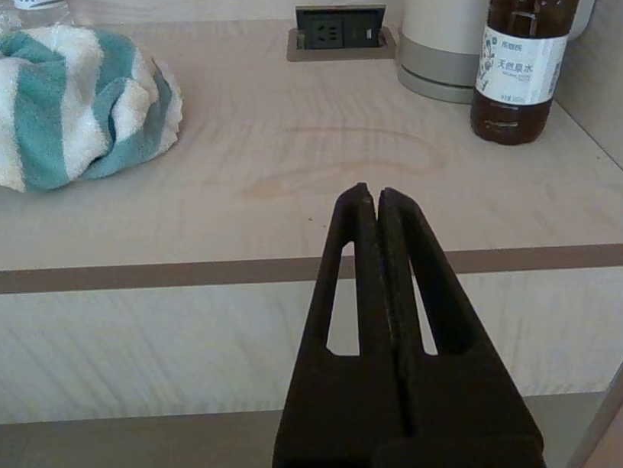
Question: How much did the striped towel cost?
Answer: The photo doesn't show what the towel cost, so I can't tell.

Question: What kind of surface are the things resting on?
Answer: A pale, wood-look tabletop with a brown edge

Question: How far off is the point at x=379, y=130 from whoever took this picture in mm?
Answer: Approx. 427mm.

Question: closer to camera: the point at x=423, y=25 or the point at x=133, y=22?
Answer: The point at x=423, y=25.

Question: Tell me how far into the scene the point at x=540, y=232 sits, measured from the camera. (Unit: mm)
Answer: Approx. 311mm.

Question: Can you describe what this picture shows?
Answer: A black two-fingered gripper points toward a pale tabletop that holds a crumpled teal and white striped towel, a dark brown bottle with a white label, part of a light-coloured container and an open power socket.

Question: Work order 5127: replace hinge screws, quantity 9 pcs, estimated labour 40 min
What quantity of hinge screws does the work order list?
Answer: The work order lists 9 pcs of hinge screws.

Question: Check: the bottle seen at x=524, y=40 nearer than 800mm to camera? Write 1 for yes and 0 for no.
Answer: 1

